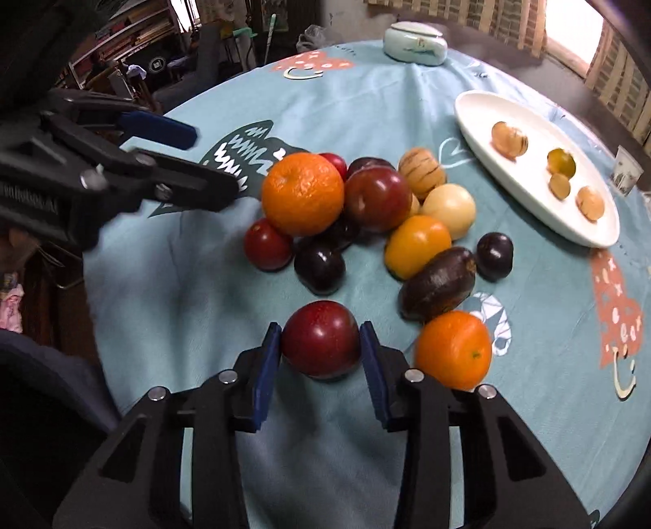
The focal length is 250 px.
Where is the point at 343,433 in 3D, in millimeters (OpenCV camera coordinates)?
(11, 90, 112)

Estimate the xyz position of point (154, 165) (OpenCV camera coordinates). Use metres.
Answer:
(-0.057, -0.034, 0.066)

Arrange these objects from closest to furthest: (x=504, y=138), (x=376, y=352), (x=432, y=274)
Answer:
1. (x=376, y=352)
2. (x=432, y=274)
3. (x=504, y=138)

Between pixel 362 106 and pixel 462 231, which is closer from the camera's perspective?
pixel 462 231

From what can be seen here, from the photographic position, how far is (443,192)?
14.8cm

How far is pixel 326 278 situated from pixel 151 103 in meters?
3.219

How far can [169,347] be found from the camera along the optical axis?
136 mm

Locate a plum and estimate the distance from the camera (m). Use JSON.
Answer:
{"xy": [322, 340], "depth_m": 0.104}

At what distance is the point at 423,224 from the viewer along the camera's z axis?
0.442 ft

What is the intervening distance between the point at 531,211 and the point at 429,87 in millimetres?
264

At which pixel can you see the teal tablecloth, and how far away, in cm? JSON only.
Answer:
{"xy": [171, 293], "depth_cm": 15.4}

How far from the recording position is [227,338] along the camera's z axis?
139 millimetres

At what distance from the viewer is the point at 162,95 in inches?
52.37

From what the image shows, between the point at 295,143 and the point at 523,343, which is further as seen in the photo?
the point at 295,143

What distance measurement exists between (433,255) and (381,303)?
0.042 m

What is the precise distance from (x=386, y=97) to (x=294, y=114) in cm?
12.6

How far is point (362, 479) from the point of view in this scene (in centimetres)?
9.7

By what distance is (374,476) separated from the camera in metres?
0.098

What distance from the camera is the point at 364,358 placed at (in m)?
0.102
